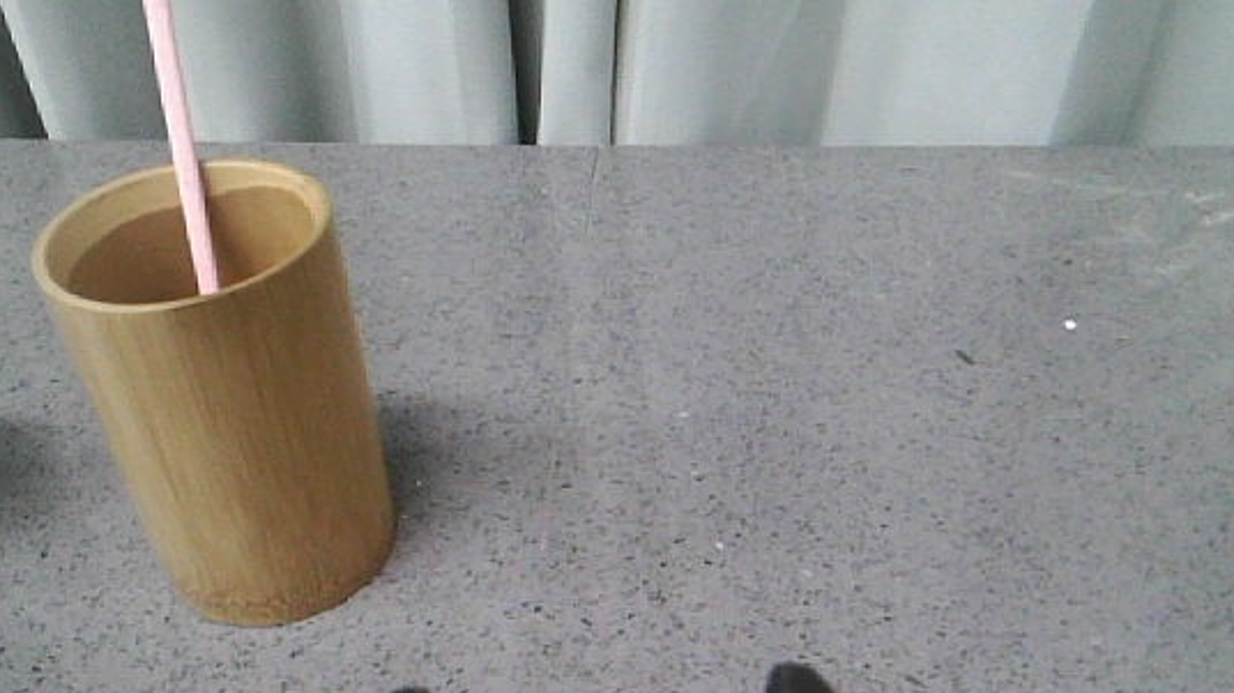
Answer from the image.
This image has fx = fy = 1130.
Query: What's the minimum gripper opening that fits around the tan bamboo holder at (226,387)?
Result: 0.077 metres wide.
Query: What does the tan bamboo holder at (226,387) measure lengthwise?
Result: Roughly 0.147 metres.
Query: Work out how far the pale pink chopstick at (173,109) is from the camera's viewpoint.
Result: About 0.339 metres from the camera.
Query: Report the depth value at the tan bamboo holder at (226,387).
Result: 0.307 metres or so.
